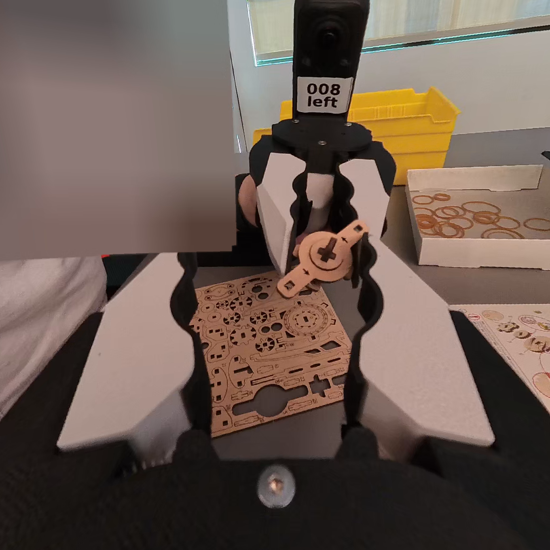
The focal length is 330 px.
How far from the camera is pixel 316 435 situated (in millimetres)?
216

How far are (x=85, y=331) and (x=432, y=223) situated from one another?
396mm

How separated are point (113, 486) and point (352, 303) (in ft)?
0.89

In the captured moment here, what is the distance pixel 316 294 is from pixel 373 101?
1.503 feet

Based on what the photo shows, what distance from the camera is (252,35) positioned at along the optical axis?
238.2cm

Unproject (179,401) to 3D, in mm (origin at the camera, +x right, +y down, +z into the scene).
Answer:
(-20, 26, 70)

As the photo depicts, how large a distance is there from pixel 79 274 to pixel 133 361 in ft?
0.85

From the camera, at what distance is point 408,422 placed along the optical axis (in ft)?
0.21

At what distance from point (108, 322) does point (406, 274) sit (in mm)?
88

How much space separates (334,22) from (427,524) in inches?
9.29

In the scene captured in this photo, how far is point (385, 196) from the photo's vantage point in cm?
18.1

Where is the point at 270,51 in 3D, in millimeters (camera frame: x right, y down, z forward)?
(-32, -1742, 2443)

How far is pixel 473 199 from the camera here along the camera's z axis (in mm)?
425

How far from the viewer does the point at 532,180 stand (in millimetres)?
418

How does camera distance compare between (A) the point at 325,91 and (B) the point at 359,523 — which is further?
(A) the point at 325,91

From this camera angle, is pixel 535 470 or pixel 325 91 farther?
pixel 325 91

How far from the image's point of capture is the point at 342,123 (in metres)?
0.24

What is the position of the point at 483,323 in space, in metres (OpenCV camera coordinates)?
(0.169, 0.038, 0.262)

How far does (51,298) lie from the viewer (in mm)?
263

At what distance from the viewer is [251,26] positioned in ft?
7.70
